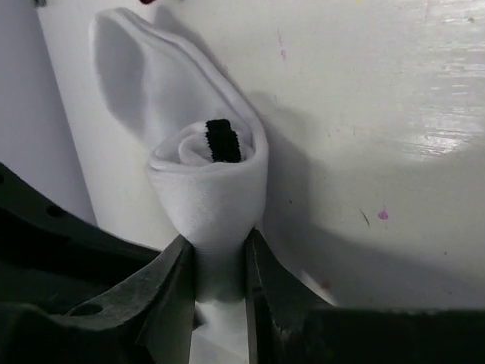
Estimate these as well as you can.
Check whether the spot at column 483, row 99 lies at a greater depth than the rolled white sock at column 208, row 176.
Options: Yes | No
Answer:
No
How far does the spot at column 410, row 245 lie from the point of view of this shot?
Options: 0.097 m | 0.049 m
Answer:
0.097 m
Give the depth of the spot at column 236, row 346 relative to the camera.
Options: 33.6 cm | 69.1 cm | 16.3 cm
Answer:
16.3 cm
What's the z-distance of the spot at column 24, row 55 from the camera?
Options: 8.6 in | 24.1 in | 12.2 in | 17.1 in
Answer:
24.1 in
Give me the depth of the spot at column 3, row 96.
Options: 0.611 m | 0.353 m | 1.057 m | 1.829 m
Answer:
0.611 m
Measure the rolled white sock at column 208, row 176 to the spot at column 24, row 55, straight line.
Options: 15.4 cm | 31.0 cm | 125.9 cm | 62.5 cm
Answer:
62.5 cm
